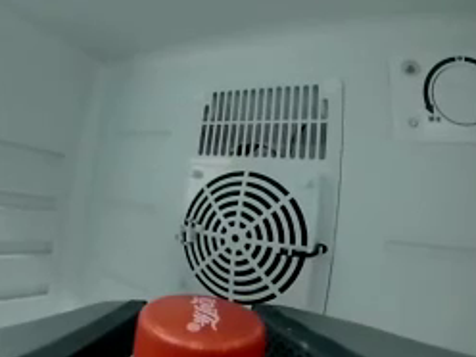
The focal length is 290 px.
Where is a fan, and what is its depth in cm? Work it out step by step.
Pixel: (244, 225)
Edge pixels: (198, 190), (290, 283)
Apparent span = √((290 − 198)² + (283 − 190)²) = 131 px
Physical span ≈ 8.9 cm
Distance = focal length × physical span / apparent span = 290 × 8.9 / 131 = 19.7 cm
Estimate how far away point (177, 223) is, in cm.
21.4
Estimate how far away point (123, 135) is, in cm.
26.3
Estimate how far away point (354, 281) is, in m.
0.15
